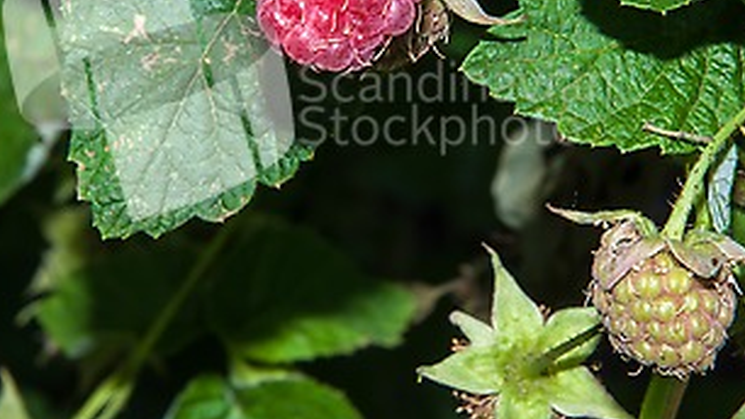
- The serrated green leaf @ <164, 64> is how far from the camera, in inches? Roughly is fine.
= 12
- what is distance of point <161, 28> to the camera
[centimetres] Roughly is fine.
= 30
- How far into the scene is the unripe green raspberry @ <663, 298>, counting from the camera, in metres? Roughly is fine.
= 0.27
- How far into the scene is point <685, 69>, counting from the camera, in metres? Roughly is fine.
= 0.30
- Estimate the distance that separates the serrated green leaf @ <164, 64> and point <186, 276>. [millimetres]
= 98
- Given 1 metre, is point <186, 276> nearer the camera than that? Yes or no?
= yes
